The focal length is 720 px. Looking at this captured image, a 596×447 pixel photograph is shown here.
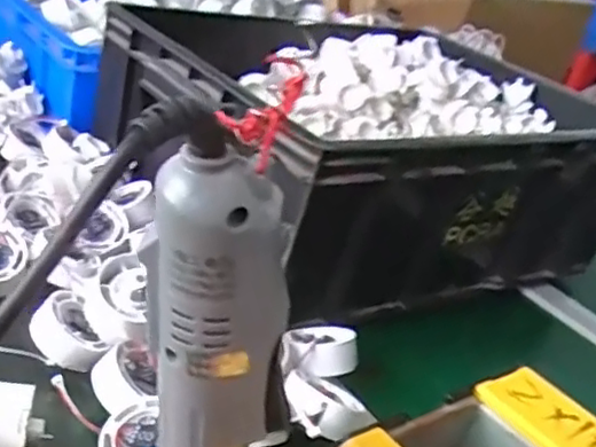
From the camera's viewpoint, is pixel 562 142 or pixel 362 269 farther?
pixel 562 142

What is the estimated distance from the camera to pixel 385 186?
0.55 metres

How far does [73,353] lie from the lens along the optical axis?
459 mm

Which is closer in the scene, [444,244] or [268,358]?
[268,358]

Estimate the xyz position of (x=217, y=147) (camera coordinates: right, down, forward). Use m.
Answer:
(-0.022, -0.020, 0.196)

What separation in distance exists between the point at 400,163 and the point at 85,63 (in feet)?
1.21

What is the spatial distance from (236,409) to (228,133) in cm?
9.4

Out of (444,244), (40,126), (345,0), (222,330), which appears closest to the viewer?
(222,330)

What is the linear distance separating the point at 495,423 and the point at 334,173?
9.12 inches

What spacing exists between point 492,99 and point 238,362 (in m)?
0.68

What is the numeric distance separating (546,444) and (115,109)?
558 mm

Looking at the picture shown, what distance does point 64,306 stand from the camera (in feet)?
1.57

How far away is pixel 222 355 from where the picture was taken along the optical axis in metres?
0.22

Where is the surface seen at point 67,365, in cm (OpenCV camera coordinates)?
(-15.3, 9.4, 46.1)

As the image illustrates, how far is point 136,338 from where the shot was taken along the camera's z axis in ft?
1.48

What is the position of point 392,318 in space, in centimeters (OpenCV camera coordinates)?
(8.2, 8.4, 65.2)

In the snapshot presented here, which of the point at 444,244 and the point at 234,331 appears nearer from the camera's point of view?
the point at 234,331

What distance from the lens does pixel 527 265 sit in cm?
76.1

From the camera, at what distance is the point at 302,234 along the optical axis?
0.53m

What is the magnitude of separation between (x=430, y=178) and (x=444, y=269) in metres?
0.13

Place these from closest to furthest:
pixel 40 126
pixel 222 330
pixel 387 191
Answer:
pixel 222 330
pixel 387 191
pixel 40 126

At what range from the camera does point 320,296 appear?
1.912 ft

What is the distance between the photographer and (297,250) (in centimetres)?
53.9
